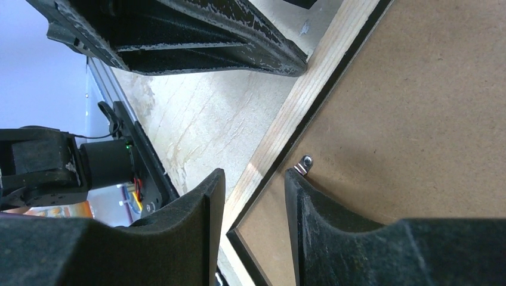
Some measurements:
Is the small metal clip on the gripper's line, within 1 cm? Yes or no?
No
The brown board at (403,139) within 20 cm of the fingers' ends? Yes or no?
Yes
